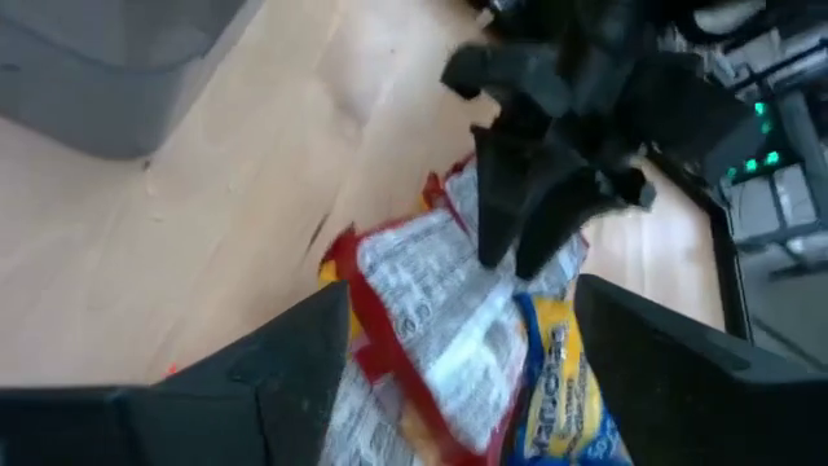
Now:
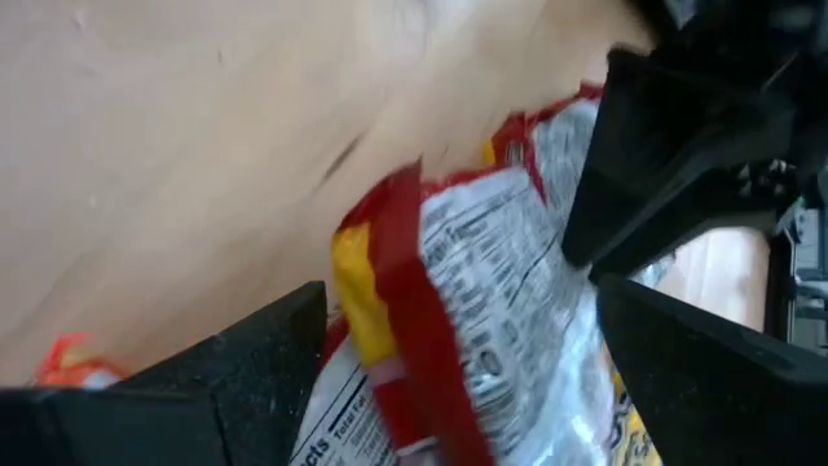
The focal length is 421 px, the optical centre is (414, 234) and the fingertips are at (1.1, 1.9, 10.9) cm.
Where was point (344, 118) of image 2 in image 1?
[312, 204]
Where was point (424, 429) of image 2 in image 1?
[386, 368]
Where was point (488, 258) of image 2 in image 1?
[408, 269]
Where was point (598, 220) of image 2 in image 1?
[498, 234]
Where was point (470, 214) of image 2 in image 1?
[393, 244]
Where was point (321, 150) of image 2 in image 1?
[303, 227]
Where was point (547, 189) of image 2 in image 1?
[465, 218]
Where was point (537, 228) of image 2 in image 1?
[455, 246]
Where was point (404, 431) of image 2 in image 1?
[375, 372]
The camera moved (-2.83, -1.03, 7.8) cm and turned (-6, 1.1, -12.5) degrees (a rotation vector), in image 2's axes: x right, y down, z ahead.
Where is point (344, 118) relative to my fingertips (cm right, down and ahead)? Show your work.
Same point in image 1: (312, 204)
Lens distortion: small
Corrected for the turn = (312, 204) rotated by (6, -1.1, 12.5) degrees = (316, 136)
Shift in x = 316 - 344 = -28 px
Pixels from centre = 316 - 414 = -98 px
Depth = (focal length * move right - pixels from centre * move ahead) / shift = (421 * (-2.83) - (-98) * 7.8) / (-28) = (-1191.43 - (-764.4)) / (-28) = -427.03 / (-28) = 15.3 cm
Right of the camera = (x - centre x) * depth / focal length = (344 - 414) * 15.3 / 421 = -2.5 cm
Down from the camera = (y - centre y) * depth / focal length = (118 - 234) * 15.3 / 421 = -4.2 cm
Offset = (right, down, depth) - fingertips = (-2.5, -4.2, 15.3) - (1.1, 1.9, 10.9) = (-3.6, -6.1, 4.4) cm
Between the fingers? no
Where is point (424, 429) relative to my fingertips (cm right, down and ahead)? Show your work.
Same point in image 1: (386, 368)
Lens distortion: small
Corrected for the turn = (386, 368) rotated by (6, -1.1, 12.5) degrees = (356, 312)
Shift in y = 312 - 429 = -117 px
Pixels from centre = 312 - 234 = 78 px
Depth = (focal length * move down - pixels from centre * move ahead) / shift = (421 * (-1.03) - 78 * 7.8) / (-117) = (-433.63 - 608.4) / (-117) = -1042.03 / (-117) = 8.9 cm
Right of the camera = (x - centre x) * depth / focal length = (424 - 414) * 8.9 / 421 = 0.2 cm
Down from the camera = (y - centre y) * depth / focal length = (429 - 234) * 8.9 / 421 = 4.1 cm
Offset = (right, down, depth) - fingertips = (0.2, 4.1, 8.9) - (1.1, 1.9, 10.9) = (-0.9, 2.2, -2.0) cm
Between the fingers? maybe
